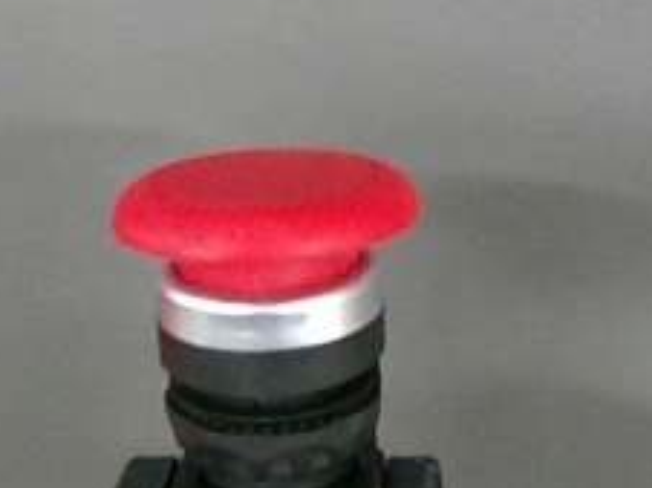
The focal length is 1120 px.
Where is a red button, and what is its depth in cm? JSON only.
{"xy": [252, 223], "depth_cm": 14.0}
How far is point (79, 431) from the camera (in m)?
0.244
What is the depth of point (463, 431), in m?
0.239
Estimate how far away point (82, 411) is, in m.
0.242
